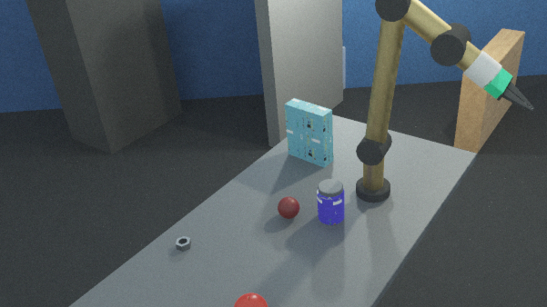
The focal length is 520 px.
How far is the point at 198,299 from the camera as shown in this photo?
133.5 centimetres

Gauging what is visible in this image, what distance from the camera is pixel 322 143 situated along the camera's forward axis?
1.735m

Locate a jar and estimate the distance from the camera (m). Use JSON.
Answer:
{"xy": [330, 202], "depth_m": 1.476}

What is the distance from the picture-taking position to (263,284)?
4.449 ft

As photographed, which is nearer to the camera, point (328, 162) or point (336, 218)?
point (336, 218)

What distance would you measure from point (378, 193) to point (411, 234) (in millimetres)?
179

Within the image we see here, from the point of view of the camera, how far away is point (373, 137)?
1.496 m

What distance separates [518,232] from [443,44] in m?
1.641

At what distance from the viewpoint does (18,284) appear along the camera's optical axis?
253.0cm

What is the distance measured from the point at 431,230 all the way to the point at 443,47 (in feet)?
5.024

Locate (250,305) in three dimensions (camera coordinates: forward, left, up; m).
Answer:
(1.206, 0.052, -0.353)

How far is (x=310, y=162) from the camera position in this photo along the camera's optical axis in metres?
1.817

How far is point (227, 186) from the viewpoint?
174.0cm

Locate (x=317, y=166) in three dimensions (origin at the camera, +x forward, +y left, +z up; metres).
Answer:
(1.795, -0.152, -0.046)

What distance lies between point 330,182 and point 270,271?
313 mm

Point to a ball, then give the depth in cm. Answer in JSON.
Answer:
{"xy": [288, 207], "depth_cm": 153.1}

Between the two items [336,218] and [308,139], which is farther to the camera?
[308,139]

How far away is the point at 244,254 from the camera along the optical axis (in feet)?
4.782

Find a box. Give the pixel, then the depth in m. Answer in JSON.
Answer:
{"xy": [309, 132], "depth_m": 1.750}
